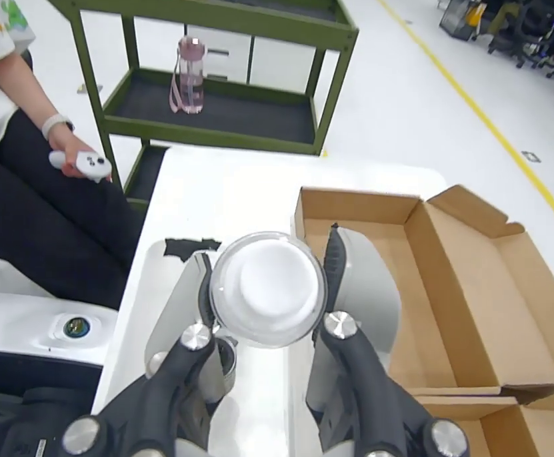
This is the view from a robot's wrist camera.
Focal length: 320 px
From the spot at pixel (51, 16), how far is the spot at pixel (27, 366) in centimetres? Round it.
272 centimeters
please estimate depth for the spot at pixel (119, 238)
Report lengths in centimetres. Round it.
77 centimeters
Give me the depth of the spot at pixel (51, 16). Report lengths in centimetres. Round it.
228 centimeters
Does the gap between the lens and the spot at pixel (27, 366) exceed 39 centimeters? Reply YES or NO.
YES
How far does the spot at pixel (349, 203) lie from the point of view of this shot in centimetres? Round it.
54 centimeters
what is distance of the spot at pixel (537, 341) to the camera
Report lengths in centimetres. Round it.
46 centimeters
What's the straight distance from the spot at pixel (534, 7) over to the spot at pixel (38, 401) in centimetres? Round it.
462 centimeters
